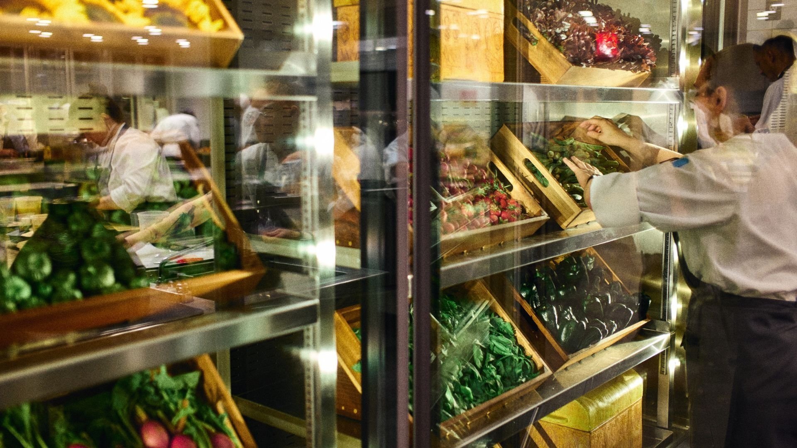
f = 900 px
(1) Quick check: how far is the stainless steel shelf edge at (551, 92) from the green zucchini in crate at (578, 303), in m? A rough figure will do. Format: JSON
Solution: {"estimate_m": 0.7}
(2) Looking at the green zucchini in crate, how wide is it, in m? A rough figure will do. Format: JSON
Solution: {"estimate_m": 0.4}
(3) From the camera, how far is the green zucchini in crate, in m? A rough figure will do. Format: JSON
Solution: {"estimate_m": 2.9}
